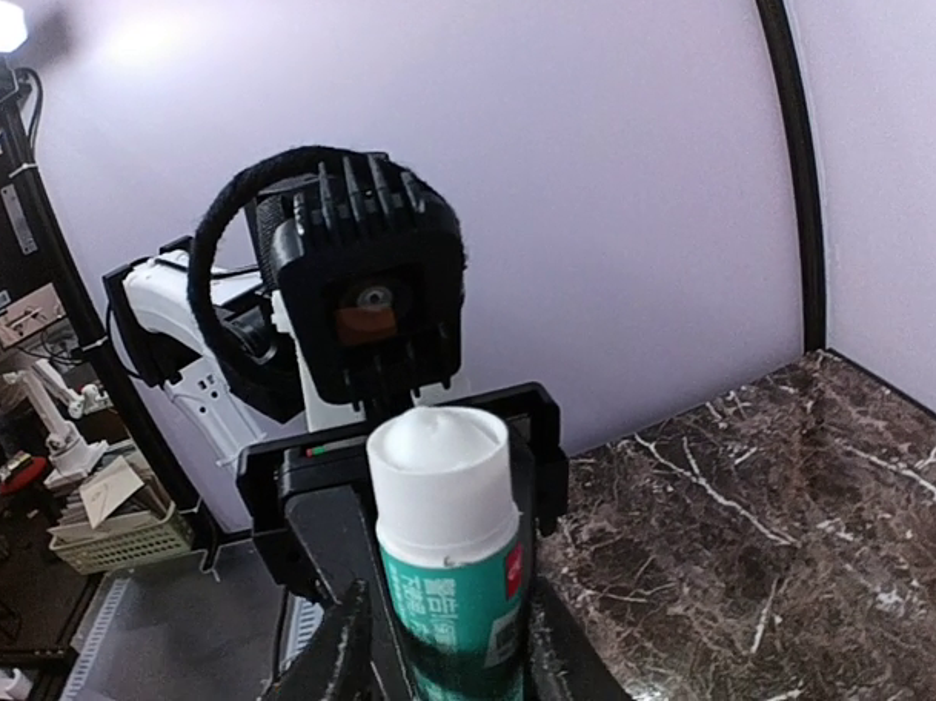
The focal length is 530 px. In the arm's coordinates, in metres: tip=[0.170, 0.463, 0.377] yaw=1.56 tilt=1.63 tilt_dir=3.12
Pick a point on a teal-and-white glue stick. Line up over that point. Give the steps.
Teal-and-white glue stick: at (440, 461)
Where the gripper would land: (446, 600)
Error right in the picture ≈ 0.010 m
Error up in the picture ≈ -0.010 m (measured parallel to the ground, though from here the point appears above the landing spot)
Picture right, in the arm's axes = (cos(yaw), sin(yaw)) = (cos(1.56), sin(1.56)) = (0.011, 1.000)
Picture up, in the arm's axes = (-sin(yaw), cos(yaw)) = (-1.000, 0.011)
Move = error right · picture right + error up · picture up = 0.010 · (0.011, 1.000) + (-0.010) · (-1.000, 0.011) = (0.010, 0.010) m
New position = tip + move = (0.170, 0.463) + (0.010, 0.010) = (0.180, 0.473) m
Distance to move = √(0.010² + 0.010²) = 0.014 m
Lined up before moving (within 0.02 m)? 0.014 < 0.02, so yes
